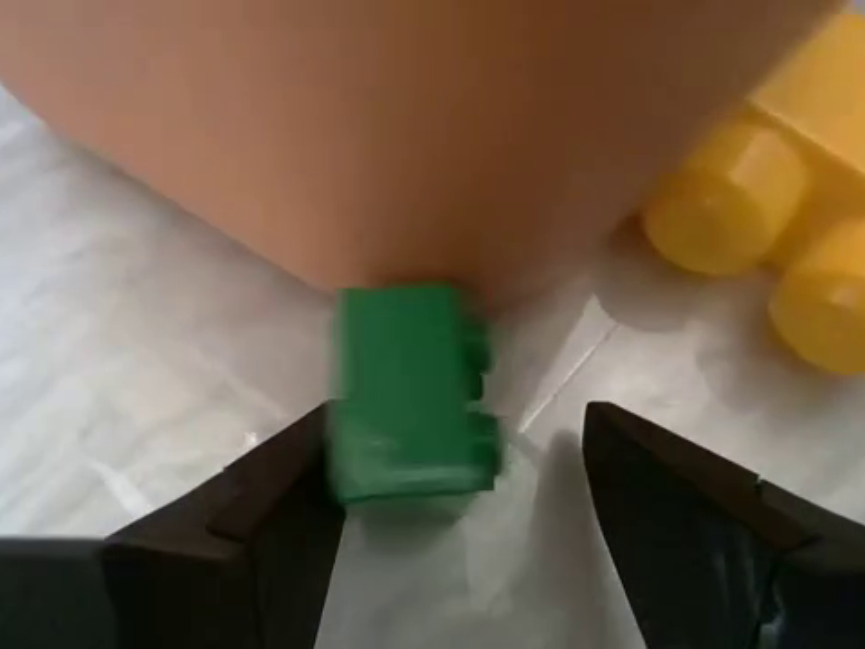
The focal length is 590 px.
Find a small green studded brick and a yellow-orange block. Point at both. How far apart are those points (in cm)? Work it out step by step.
Small green studded brick: at (415, 438), depth ≈ 8.1 cm
Yellow-orange block: at (819, 190), depth ≈ 11.2 cm
Gap in the image plane ≈ 9.0 cm
Depth gap = 11.2 - 8.1 = 3.1 cm
Straight-line distance = sqrt(gap in the image plane^2 + depth gap^2) = sqrt(9.0^2 + 3.1^2) = 9.5 cm
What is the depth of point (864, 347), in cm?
10.7
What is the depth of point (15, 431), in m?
0.116
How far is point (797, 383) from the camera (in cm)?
12.9
